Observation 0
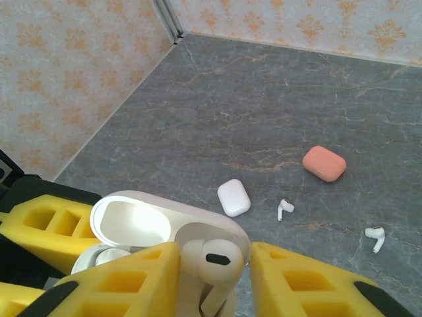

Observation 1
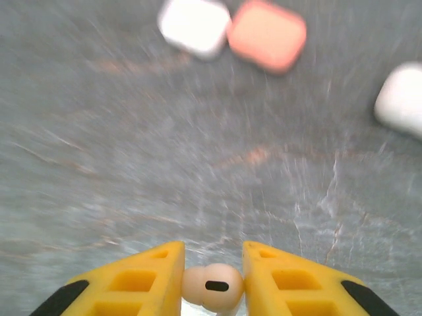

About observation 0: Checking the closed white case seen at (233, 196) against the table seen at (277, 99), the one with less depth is the closed white case.
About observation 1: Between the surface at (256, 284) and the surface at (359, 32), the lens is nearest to the surface at (256, 284).
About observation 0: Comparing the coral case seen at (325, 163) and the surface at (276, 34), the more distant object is the surface at (276, 34).
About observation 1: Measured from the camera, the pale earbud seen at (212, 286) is 8.5 centimetres away.
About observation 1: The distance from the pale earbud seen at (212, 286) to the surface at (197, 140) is 15.0 centimetres.
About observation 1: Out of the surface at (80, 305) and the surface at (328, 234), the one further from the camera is the surface at (328, 234).
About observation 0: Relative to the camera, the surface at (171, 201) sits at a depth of 9.6 centimetres.
